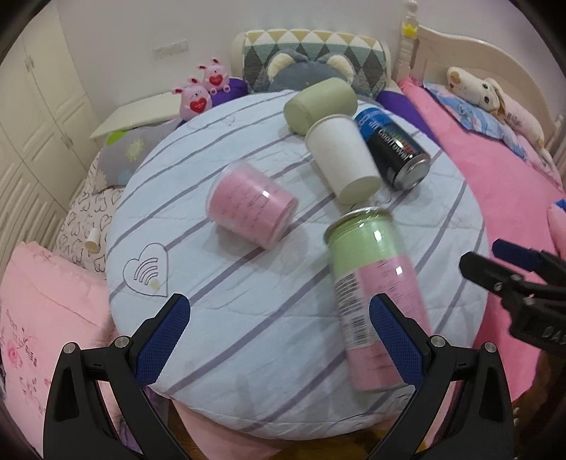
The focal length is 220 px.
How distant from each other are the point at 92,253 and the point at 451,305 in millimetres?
1124

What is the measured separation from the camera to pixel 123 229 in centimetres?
23.3

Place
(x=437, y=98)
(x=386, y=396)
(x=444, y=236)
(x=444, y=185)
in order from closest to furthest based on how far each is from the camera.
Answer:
(x=386, y=396)
(x=444, y=236)
(x=444, y=185)
(x=437, y=98)

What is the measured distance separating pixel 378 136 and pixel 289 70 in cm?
71.3

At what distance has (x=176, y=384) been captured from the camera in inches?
5.69

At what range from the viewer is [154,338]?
0.070 m

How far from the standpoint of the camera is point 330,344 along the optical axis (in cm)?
16.3

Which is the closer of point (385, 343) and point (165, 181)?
point (385, 343)

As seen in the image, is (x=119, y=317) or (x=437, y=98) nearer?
(x=119, y=317)

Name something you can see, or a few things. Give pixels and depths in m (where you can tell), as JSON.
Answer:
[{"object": "pale green cup", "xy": [318, 99], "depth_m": 0.266}, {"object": "short pink cup", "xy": [251, 208], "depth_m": 0.179}, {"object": "dark spray can", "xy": [396, 152], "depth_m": 0.214}, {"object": "tall clear cup", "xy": [368, 293]}, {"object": "round counter", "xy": [247, 339], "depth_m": 0.169}, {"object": "white paper cup", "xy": [343, 159], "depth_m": 0.207}]

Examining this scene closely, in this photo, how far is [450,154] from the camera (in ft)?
1.720

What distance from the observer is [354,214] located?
160 millimetres

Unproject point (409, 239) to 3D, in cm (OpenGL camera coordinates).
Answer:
(14.5, -0.8, -20.9)

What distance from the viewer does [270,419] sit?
13.0cm

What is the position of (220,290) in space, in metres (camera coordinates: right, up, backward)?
(-0.053, -0.053, -0.192)

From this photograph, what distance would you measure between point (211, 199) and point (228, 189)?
19mm

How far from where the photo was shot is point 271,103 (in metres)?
0.369

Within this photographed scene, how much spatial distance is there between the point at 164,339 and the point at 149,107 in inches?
55.85
